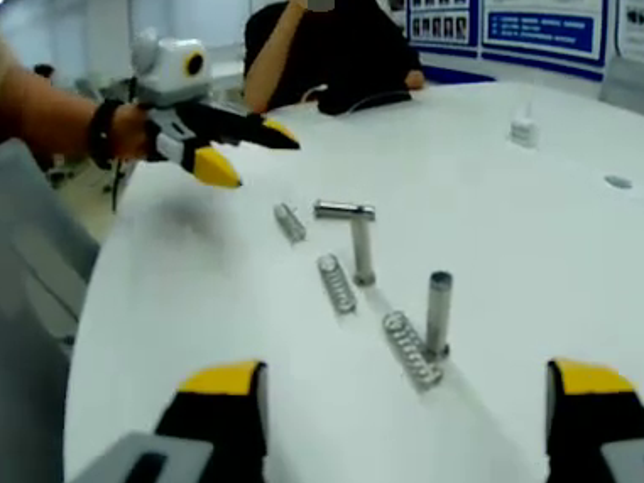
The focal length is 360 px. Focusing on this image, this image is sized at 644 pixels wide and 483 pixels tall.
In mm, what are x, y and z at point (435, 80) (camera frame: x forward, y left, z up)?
(3058, -1050, 1562)

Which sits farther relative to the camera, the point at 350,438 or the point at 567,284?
the point at 567,284

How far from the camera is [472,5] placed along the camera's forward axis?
7.384 ft

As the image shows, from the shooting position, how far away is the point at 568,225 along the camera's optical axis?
0.273 m

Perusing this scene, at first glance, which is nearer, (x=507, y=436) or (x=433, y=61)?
(x=507, y=436)

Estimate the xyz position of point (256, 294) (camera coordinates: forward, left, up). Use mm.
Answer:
(259, 50, -39)

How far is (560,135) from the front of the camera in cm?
48.4

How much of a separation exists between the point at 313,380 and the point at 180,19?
15.080ft

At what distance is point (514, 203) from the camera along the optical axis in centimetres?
31.9

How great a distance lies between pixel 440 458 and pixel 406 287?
12.8cm

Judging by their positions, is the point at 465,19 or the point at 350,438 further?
the point at 465,19

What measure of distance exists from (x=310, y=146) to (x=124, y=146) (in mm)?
292

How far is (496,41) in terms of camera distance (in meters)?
2.175

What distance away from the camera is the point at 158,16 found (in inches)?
132.24

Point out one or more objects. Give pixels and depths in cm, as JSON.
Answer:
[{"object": "seated person", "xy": [327, 34], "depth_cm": 76.0}]

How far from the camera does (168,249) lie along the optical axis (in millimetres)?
328

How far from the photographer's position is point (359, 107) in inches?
28.73

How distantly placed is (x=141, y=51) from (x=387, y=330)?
0.321m
